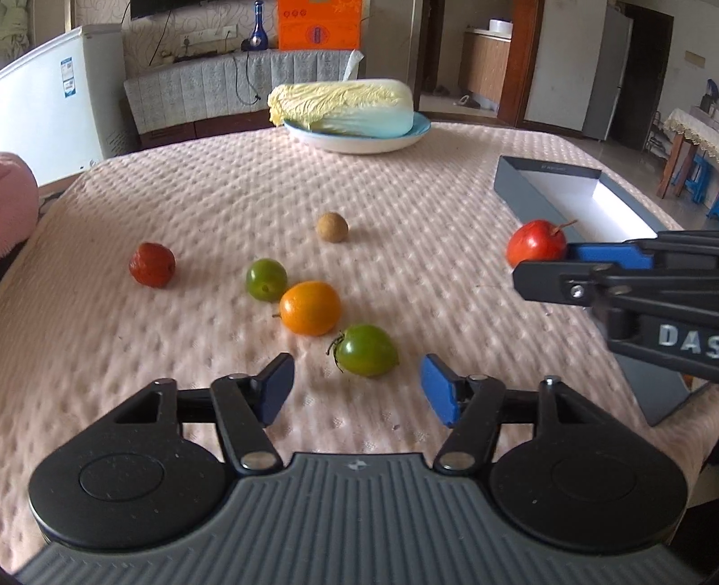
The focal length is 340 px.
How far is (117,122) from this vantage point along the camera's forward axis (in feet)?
4.155

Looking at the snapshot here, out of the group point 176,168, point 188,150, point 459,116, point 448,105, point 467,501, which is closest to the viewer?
point 467,501

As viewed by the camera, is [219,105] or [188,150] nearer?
[188,150]

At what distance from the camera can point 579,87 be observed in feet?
6.904

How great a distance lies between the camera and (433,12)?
8.121 feet

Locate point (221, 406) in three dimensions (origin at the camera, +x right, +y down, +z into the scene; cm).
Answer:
(-3.7, 3.4, 8.1)

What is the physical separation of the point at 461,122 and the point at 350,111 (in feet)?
7.399

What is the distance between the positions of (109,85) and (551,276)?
1942 mm

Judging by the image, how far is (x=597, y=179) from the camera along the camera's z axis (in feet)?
1.136

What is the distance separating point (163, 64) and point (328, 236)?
6.716ft

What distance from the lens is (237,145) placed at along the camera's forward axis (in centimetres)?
40.9

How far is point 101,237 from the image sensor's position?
0.251 meters

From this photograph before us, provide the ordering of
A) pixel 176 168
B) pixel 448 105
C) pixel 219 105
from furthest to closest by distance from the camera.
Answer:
pixel 448 105
pixel 219 105
pixel 176 168

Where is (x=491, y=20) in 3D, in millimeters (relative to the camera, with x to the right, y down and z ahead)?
(1268, -2492, 2292)

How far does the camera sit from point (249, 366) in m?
0.173

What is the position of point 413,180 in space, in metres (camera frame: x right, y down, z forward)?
(0.059, -0.110, 0.349)

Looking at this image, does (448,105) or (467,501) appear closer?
(467,501)

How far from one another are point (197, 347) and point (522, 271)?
0.179m

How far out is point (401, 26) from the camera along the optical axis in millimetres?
1614

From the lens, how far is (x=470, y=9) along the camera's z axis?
2.453m

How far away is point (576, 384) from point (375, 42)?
212.9 cm

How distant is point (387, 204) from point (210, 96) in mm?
1539

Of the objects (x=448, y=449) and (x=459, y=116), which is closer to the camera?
(x=448, y=449)
